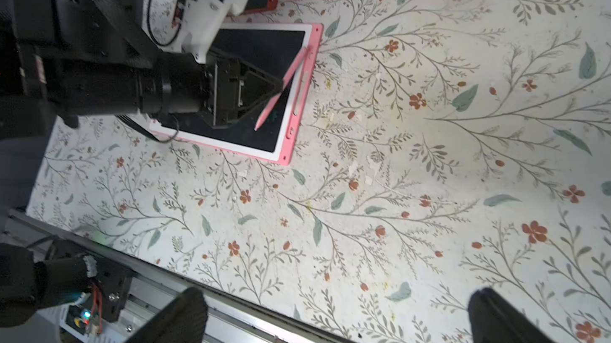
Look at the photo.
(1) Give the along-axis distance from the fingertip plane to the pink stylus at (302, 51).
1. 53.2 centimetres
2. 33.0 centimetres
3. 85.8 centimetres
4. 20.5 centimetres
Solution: 2
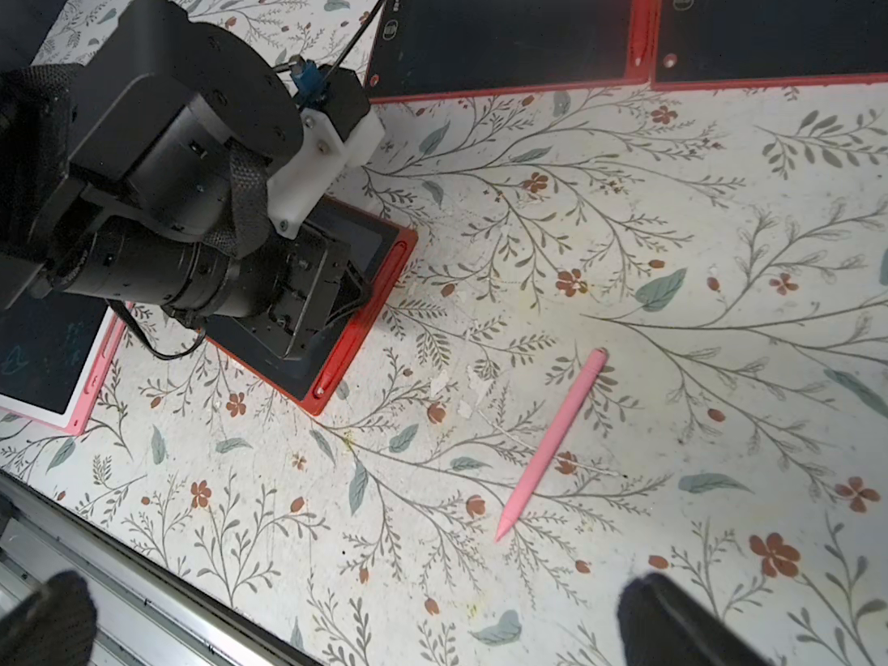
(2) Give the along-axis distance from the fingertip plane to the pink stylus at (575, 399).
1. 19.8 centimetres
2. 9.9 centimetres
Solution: 1
